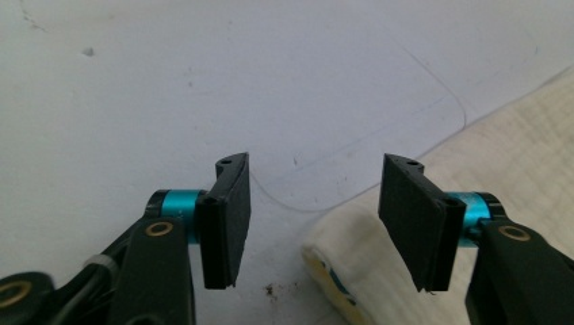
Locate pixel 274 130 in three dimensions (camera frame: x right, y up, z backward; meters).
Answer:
(-0.007, 0.016, -0.151)

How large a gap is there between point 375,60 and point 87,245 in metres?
0.19

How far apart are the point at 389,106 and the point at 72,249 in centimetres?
16.8

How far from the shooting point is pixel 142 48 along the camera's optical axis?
0.17m

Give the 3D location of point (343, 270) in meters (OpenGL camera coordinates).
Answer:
(0.021, -0.041, -0.112)

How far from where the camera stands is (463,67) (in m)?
0.21

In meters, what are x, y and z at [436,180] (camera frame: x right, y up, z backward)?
(0.072, -0.009, -0.141)

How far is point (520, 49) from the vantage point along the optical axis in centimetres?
23.5

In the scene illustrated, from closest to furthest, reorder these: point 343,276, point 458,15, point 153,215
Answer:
point 153,215, point 343,276, point 458,15

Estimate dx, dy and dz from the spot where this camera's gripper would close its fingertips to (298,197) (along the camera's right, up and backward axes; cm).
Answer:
(-0.5, -0.8, -1.9)

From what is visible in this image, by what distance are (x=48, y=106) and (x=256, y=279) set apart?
0.413ft

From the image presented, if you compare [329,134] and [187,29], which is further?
[187,29]

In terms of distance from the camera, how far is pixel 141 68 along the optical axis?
0.521ft

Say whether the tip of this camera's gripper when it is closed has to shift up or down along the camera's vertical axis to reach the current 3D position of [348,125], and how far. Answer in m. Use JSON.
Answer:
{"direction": "up", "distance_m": 0.028}

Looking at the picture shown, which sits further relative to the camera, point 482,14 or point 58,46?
point 482,14

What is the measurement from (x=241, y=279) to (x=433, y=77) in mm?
176

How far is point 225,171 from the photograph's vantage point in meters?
0.09

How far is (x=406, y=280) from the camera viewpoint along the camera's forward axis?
0.10 metres

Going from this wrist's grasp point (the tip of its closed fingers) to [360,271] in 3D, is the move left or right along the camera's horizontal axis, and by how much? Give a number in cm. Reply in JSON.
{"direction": "right", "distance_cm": 1.9}

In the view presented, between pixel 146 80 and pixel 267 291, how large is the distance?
0.402 ft

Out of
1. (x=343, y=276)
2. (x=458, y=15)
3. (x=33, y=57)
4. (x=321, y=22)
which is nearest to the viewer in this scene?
(x=343, y=276)

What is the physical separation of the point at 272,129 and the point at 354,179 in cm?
4.8

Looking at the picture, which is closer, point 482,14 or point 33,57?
point 33,57

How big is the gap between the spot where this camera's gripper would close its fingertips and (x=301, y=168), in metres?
0.03

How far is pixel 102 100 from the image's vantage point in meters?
0.14

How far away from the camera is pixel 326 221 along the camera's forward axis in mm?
126

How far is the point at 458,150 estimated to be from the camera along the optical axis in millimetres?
160
